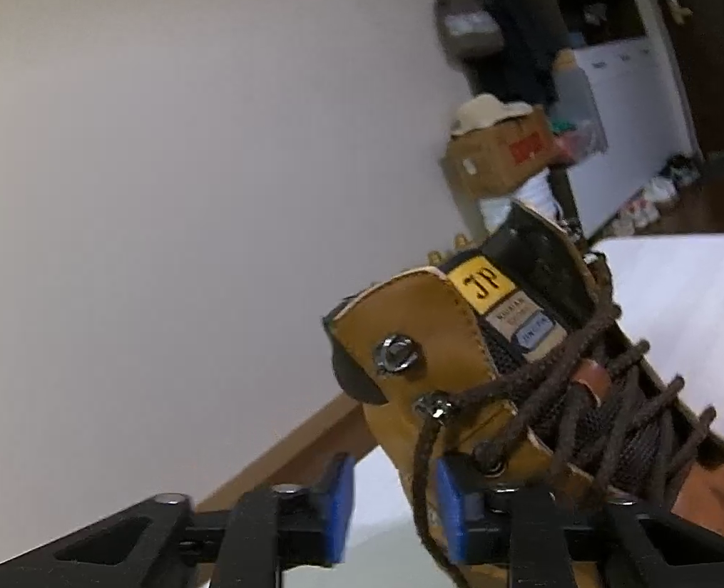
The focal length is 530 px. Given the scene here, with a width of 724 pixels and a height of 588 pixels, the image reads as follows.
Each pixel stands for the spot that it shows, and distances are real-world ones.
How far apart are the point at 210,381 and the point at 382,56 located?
1.510 m

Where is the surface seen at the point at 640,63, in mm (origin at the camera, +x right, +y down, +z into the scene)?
(1889, -1653, 3068)

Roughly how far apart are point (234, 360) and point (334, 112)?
3.334 feet

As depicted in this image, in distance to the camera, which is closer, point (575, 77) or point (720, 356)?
point (720, 356)

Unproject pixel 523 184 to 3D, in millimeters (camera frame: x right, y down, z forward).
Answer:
(690, -482, 2185)

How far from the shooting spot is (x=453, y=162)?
7.776ft

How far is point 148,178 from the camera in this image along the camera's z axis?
1.530 metres

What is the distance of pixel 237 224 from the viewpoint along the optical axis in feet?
5.653

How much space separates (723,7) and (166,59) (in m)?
3.896

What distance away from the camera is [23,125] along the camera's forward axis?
1.269 metres

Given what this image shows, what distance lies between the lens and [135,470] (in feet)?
4.835

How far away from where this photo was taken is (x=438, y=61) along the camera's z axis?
235.9 cm

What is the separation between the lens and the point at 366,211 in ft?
6.817

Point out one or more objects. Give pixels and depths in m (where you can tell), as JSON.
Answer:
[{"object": "cardboard box", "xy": [498, 148], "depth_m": 2.077}, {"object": "tan high-top boot", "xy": [411, 315]}]

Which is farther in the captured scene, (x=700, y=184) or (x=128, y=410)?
(x=700, y=184)

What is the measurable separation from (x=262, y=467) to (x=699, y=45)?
13.770 feet

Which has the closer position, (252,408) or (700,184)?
(252,408)

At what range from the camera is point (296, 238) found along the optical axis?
1870mm
